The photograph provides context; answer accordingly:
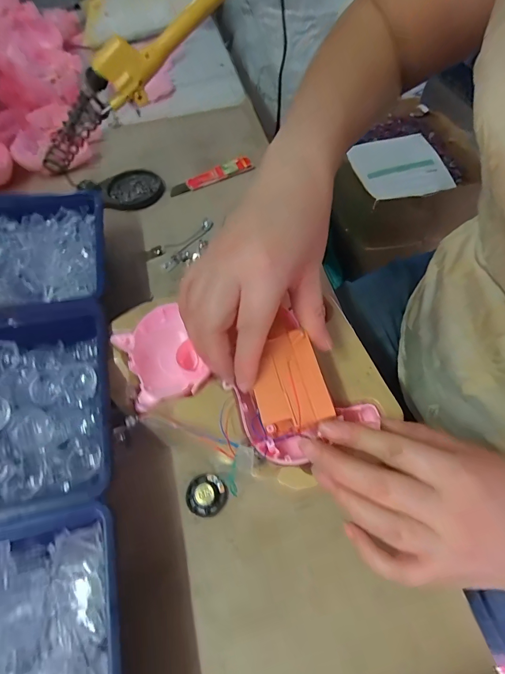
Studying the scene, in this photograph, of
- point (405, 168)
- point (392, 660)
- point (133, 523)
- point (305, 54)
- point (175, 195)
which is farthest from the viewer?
point (405, 168)

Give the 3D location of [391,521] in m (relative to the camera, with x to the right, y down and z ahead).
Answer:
(0.072, 0.096, 0.185)

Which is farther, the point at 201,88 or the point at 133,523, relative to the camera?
the point at 201,88

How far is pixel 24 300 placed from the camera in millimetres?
310

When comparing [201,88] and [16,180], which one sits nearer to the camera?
[16,180]

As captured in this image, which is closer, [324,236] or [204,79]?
[324,236]

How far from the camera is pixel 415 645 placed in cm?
19.9

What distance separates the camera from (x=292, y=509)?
240 millimetres

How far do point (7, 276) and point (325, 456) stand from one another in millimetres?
298

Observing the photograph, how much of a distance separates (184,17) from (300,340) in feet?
0.93

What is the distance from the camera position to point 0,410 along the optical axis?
24.6 centimetres

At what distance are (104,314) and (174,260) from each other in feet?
0.38

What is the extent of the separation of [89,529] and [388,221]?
72.1 centimetres

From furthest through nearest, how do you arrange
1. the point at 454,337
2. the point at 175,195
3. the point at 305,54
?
the point at 305,54 > the point at 175,195 > the point at 454,337

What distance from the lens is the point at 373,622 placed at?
0.21 metres

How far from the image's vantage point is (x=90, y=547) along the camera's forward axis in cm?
19.7

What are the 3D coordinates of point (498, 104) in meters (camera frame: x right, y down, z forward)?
(0.134, -0.127, 0.195)

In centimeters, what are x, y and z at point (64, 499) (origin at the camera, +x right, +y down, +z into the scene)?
(-10.7, 9.2, 20.3)

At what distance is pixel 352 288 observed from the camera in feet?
1.43

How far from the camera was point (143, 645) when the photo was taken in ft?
0.73

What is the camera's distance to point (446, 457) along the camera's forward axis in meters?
0.20

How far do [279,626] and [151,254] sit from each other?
0.32 metres

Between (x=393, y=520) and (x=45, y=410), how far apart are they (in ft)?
0.78
